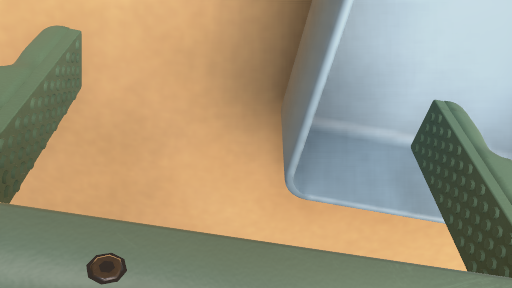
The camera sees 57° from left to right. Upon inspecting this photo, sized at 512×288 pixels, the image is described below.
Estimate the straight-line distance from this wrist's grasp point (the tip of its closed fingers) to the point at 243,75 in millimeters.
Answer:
50

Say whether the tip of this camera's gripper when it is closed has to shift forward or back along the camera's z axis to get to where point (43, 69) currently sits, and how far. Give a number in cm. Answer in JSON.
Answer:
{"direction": "back", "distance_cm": 3.5}

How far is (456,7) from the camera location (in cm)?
17.3

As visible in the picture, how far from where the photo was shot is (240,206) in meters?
0.243

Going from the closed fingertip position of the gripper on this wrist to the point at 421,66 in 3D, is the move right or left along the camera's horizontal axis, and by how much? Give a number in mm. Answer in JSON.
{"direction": "right", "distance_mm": 65}

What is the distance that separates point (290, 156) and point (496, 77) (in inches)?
3.78

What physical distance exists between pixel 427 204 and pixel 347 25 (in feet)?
0.240

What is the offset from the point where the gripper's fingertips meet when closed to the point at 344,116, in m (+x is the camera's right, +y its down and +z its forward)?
(0.037, 0.005, 0.049)

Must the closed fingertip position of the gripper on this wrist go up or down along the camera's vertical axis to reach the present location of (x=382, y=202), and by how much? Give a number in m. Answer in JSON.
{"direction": "down", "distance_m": 0.038}

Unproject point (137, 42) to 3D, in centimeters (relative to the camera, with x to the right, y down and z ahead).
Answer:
(-4.8, -4.1, 19.1)

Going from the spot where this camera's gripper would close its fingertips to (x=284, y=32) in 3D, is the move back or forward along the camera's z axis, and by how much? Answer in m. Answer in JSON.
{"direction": "forward", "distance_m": 0.036}

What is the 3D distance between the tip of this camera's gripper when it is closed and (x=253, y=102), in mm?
55

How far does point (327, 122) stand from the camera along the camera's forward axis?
0.202 m

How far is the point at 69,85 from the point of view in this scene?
5.27 inches

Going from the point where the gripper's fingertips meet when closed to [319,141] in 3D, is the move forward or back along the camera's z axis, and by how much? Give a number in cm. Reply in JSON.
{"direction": "forward", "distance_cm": 4.2}

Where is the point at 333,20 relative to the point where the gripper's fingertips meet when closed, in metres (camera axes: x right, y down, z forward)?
(0.021, -0.018, -0.020)

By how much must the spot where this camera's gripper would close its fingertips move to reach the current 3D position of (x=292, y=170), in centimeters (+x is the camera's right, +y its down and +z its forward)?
(1.1, 2.5, 0.7)

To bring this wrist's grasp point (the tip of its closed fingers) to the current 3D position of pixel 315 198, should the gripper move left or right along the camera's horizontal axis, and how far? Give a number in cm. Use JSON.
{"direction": "right", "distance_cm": 2.0}

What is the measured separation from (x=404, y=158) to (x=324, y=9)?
0.081 metres

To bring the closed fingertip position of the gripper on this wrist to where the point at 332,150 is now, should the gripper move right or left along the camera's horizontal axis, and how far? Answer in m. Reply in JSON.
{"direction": "right", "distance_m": 0.030}
